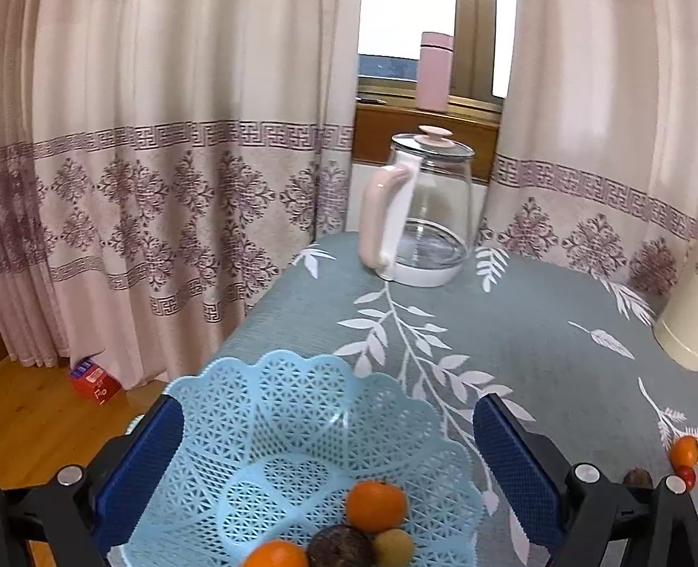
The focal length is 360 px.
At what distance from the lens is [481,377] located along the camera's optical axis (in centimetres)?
34.4

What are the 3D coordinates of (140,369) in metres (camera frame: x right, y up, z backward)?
(-0.674, -0.275, -1.013)

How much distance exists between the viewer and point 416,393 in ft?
1.05

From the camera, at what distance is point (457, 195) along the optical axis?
1.534ft

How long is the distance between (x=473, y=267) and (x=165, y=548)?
53.1cm

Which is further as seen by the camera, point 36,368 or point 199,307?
point 36,368

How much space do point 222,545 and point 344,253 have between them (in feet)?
1.42

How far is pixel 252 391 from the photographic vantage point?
253mm

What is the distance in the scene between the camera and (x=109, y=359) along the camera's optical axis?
3.454ft

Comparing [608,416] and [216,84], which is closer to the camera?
[608,416]

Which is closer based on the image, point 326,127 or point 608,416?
point 608,416

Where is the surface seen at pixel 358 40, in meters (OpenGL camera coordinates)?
(0.024, 0.442, -0.555)

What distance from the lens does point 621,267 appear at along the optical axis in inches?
22.47

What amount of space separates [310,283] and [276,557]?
1.109 feet

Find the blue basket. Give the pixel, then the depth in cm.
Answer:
(269, 400), 25.8 cm

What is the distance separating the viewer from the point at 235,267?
0.79 metres

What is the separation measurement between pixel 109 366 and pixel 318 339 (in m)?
1.10

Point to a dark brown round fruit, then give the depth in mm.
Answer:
(341, 554), 162 mm

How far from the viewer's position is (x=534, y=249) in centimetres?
64.0
